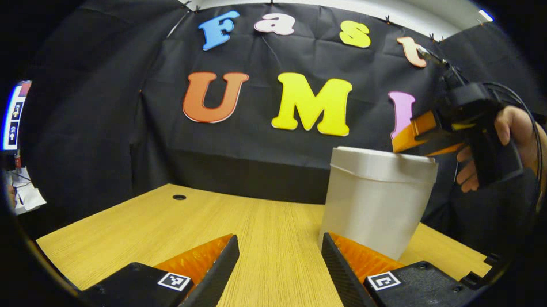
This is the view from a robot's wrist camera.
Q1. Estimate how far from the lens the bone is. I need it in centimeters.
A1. not in this picture

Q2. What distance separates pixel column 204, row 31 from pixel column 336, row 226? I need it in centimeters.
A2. 112.8 cm

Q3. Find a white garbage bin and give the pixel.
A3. column 375, row 202

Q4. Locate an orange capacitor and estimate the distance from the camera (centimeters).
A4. orange capacitor not found

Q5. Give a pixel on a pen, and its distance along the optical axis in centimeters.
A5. not found

